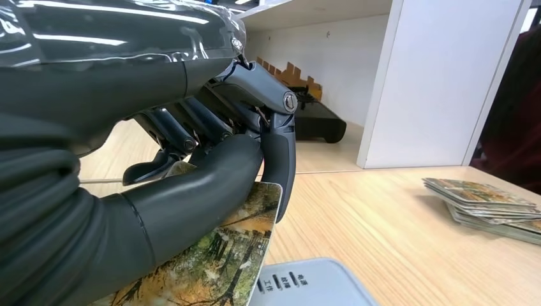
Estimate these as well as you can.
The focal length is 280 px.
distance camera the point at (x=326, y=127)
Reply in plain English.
I'd say 46.8cm.
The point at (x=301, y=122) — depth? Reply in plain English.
Somewhere near 45.7cm.
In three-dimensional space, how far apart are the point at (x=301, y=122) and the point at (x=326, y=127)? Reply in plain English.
I get 4.6cm.
